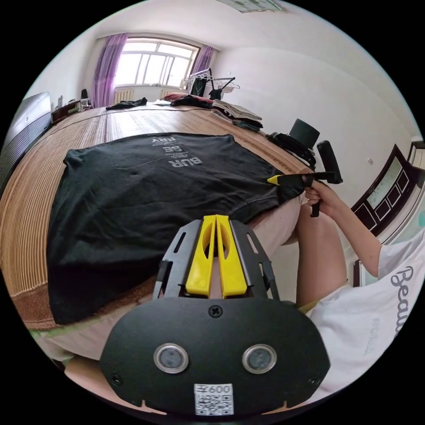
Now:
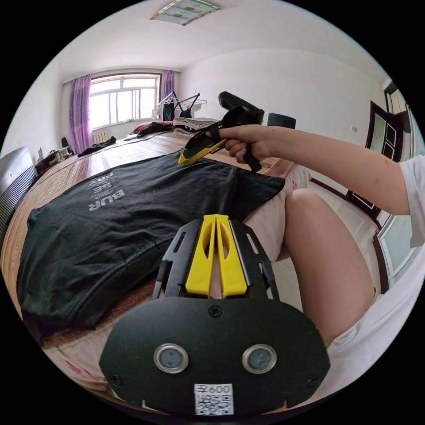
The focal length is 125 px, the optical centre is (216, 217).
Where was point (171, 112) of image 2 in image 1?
[202, 87]
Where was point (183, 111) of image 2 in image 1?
[213, 89]
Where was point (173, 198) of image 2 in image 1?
[246, 179]
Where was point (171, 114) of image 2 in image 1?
[200, 89]
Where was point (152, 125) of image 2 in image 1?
[187, 98]
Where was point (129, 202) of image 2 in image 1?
[215, 172]
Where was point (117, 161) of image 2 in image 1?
[167, 126]
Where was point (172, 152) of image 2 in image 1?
[220, 135]
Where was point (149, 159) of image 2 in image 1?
[203, 135]
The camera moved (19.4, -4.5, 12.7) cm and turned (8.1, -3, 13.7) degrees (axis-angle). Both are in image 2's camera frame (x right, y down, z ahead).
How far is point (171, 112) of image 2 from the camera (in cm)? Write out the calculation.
Match in image 1: (202, 87)
Lens distortion: too large to triangulate
Depth by eye ≈ 248.9 cm
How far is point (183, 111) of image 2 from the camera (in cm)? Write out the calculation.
Match in image 1: (213, 89)
Lens distortion: too large to triangulate
Depth by eye ≈ 246.3 cm
